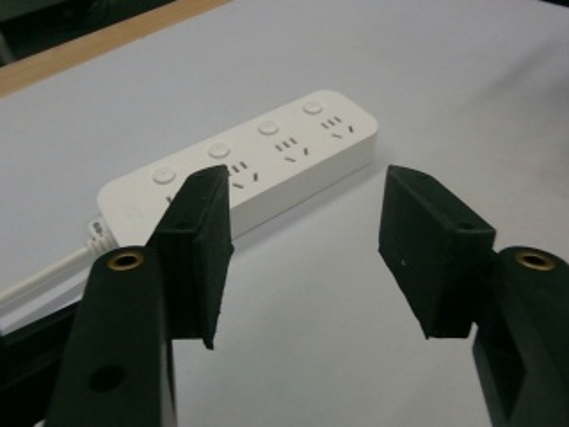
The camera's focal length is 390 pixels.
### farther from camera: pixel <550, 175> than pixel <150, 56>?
no

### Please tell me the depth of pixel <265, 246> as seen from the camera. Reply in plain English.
Approximately 258 mm.

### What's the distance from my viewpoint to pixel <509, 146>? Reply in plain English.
Approximately 321 mm.

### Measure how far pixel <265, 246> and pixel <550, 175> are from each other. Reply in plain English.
I get 228 mm.

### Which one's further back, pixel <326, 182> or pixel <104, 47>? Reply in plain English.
It would be pixel <104, 47>.

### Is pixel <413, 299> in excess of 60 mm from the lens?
yes

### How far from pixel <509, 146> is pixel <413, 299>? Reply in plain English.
About 286 mm, straight-line.

